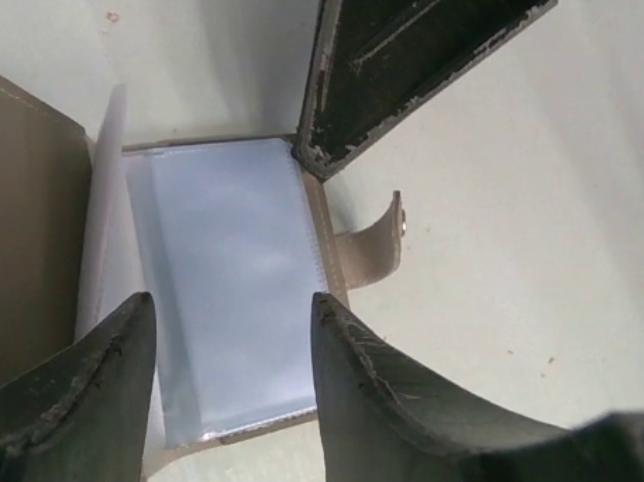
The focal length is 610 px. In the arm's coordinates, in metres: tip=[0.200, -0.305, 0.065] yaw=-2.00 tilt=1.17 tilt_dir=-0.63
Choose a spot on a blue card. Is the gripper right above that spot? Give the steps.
Blue card: at (230, 276)
Going straight down, the gripper lands at: (160, 329)
Error right in the picture ≈ 0.022 m
Error up in the picture ≈ 0.019 m
Picture right, in the arm's axes = (cos(yaw), sin(yaw)) = (cos(-2.00), sin(-2.00)) = (-0.416, -0.909)
Picture up, in the arm's axes = (-sin(yaw), cos(yaw)) = (0.909, -0.416)
Move = error right * picture right + error up * picture up = 0.022 * (-0.416, -0.909) + 0.019 * (0.909, -0.416) = (0.008, -0.028) m
Target = tip + move = (0.200, -0.305) + (0.008, -0.028) = (0.208, -0.333) m
Distance to move = sqrt(0.008^2 + (-0.028)^2) = 0.029 m
Lined up (within 0.02 m)? 0.029 >= 0.02, so no
